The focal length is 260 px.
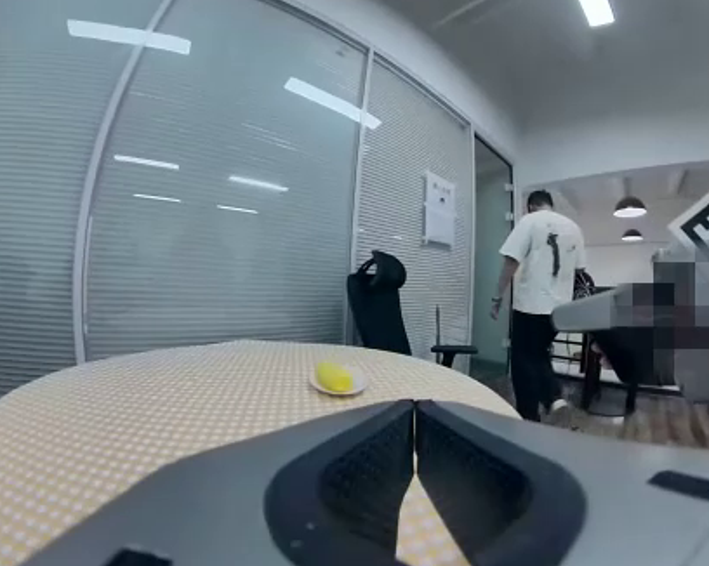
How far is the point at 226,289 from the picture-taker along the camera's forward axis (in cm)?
97.2

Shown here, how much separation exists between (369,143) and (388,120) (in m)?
0.239

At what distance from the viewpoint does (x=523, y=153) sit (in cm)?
229.4

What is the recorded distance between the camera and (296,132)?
42.75 inches

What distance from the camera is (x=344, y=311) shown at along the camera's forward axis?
4.155 feet

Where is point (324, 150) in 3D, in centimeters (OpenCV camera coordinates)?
(-15.8, -62.3, 116.8)

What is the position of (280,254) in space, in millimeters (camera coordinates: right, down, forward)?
(-306, -117, 1088)

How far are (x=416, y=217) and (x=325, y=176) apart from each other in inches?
24.31

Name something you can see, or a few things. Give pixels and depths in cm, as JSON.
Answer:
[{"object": "plate", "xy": [357, 382], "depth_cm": 56.0}]

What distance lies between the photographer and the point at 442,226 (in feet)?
5.403

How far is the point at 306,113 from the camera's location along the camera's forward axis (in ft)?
3.621

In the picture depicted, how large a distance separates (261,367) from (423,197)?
134.4 cm

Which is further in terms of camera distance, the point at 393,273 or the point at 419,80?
the point at 419,80

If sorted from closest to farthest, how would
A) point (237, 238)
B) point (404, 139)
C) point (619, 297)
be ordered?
point (619, 297) → point (237, 238) → point (404, 139)

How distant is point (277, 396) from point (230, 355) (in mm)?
338

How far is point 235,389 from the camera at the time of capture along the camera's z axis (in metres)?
0.510

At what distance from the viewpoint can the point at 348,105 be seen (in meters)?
1.221

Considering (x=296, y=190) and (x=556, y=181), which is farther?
(x=556, y=181)
